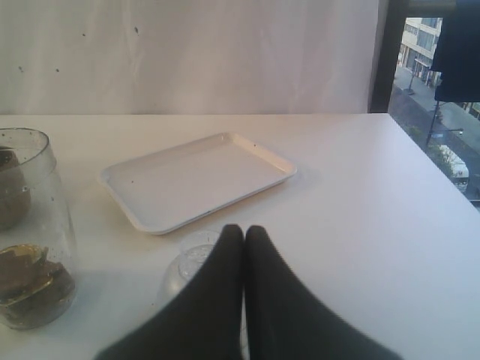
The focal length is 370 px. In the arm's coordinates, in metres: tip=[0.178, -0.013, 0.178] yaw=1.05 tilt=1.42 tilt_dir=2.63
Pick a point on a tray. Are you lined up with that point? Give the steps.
Tray: at (166, 189)
Spot straight below the gripper: below the image
Gap right in the image ≈ -0.105 m
Gap up in the image ≈ 0.330 m
Image right, in the arm's axes = (cos(yaw), sin(yaw)) = (cos(1.05), sin(1.05)) = (0.498, 0.867)
Image up, in the arm's axes = (-sin(yaw), cos(yaw)) = (-0.867, 0.498)
Move = gap right × image right + gap up × image up = -0.105 × (0.498, 0.867) + 0.330 × (-0.867, 0.498) = (-0.338, 0.073) m
New position = tip + move = (0.178, -0.013) + (-0.338, 0.073) = (-0.160, 0.060) m
Distance to move = √((-0.338)² + 0.073²) = 0.346 m
Lined up (within 0.02 m)? 0.346 ≥ 0.02, so no
